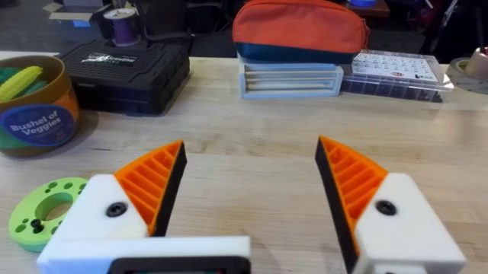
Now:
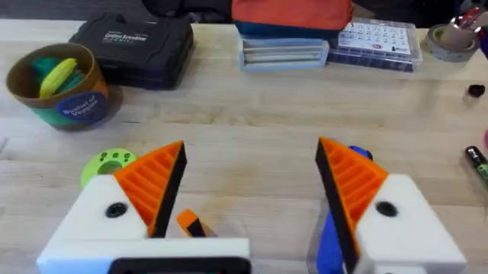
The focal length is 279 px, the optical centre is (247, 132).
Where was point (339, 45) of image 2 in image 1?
[354, 72]
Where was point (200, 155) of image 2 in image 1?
[184, 190]
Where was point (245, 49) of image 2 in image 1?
[246, 72]
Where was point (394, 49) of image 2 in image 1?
[418, 76]
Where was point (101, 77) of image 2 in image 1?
[71, 94]
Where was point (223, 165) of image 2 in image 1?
[213, 203]
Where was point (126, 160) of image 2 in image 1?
[79, 192]
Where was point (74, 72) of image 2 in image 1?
[36, 83]
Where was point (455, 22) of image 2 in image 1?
[481, 51]
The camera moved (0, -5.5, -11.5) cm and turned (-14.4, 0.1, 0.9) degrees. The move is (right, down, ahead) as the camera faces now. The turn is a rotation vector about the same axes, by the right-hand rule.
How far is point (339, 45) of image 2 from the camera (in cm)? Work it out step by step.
Match in image 1: (354, 72)
Lens distortion: small
With the camera's turn undone = (354, 72) rotated by (14.4, -0.1, -0.9) degrees = (362, -9)
Parallax in y = -9 − 45 = -54 px
Pixels from centre = -9 − 132 = -141 px
Depth = (focal length × move down − pixels from centre × move ahead) / parallax = (279 × (-5.5) − (-141) × (-11.5)) / (-54) = (-1534.5 − 1621.5) / (-54) = -3156 / (-54) = 58.4 cm
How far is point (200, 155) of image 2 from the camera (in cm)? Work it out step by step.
Match in image 1: (184, 190)
Lens distortion: small
With the camera's turn undone = (184, 190) rotated by (14.4, -0.1, -0.9) degrees = (185, 120)
Parallax in y = 120 − 155 = -35 px
Pixels from centre = 120 − 132 = -12 px
Depth = (focal length × move down − pixels from centre × move ahead) / parallax = (279 × (-5.5) − (-12) × (-11.5)) / (-35) = (-1534.5 − 138) / (-35) = -1672.5 / (-35) = 47.8 cm
